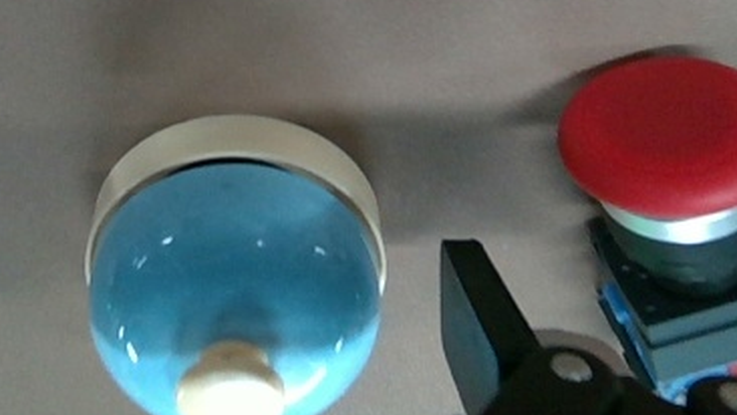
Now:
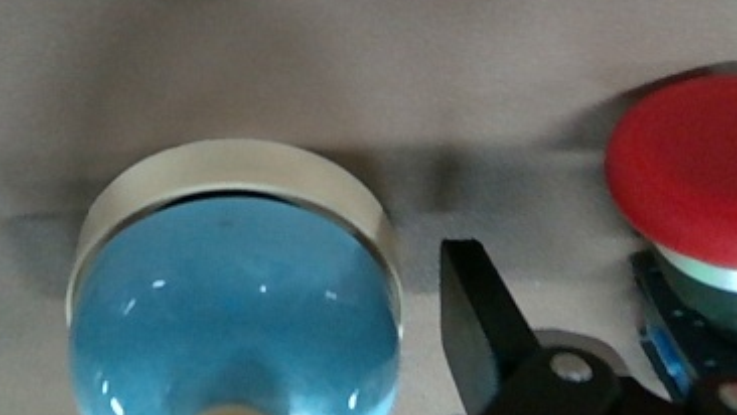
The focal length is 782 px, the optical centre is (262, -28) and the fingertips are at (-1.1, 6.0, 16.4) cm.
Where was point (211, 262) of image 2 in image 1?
[214, 221]
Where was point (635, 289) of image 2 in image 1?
[592, 252]
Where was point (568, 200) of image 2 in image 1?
[529, 168]
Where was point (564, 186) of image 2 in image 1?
[524, 156]
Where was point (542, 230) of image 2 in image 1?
[507, 197]
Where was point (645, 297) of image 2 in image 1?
[600, 258]
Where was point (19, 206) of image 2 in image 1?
[43, 175]
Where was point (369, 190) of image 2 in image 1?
[352, 159]
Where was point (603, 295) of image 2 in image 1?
[564, 257]
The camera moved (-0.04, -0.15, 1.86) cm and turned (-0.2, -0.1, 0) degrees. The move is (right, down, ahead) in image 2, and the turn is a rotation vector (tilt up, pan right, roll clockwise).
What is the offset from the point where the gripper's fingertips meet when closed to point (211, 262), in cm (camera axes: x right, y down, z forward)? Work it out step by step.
Same point in image 1: (214, 221)
Lens distortion: small
Without the rotation = (214, 221) rotated by (0.2, 0.1, 0) degrees = (215, 218)
Disparity in y = 218 - 262 = -44 px
Pixels from centre = 218 - (-28) = 246 px
Depth = (focal length · move down - pixels from centre · move ahead) / disparity = (782 · (-0.15) - 246 · 1.86) / (-44) = (-117.3 - 457.56) / (-44) = -574.86 / (-44) = 13.1 cm
Right of the camera = (x - centre x) · depth / focal length = (211 - 262) · 13.1 / 782 = -0.9 cm
Down from the camera = (y - centre y) · depth / focal length = (262 - (-28)) · 13.1 / 782 = 4.9 cm
Offset = (right, down, depth) - fingertips = (-0.9, 4.9, 13.1) - (-1.1, 6.0, 16.4) = (0.2, -1.1, -3.3) cm
Would the fingertips close on that exact spot? maybe
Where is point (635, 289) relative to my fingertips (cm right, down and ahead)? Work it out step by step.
Same point in image 1: (592, 252)
Lens distortion: small
Without the rotation = (592, 252) rotated by (0.2, 0.1, 0) degrees = (593, 249)
Disparity in x = 593 - 635 = -42 px
Pixels from centre = 593 - 262 = 331 px
Depth = (focal length · move right - pixels from centre · move ahead) / disparity = (782 · (-0.04) - 331 · 1.86) / (-42) = (-31.28 - 615.66) / (-42) = -646.94 / (-42) = 15.4 cm
Right of the camera = (x - centre x) · depth / focal length = (635 - 262) · 15.4 / 782 = 7.3 cm
Down from the camera = (y - centre y) · depth / focal length = (289 - (-28)) · 15.4 / 782 = 6.2 cm
Offset = (right, down, depth) - fingertips = (7.3, 6.2, 15.4) - (-1.1, 6.0, 16.4) = (8.4, 0.2, -1.0) cm
Would the fingertips close on that exact spot? no
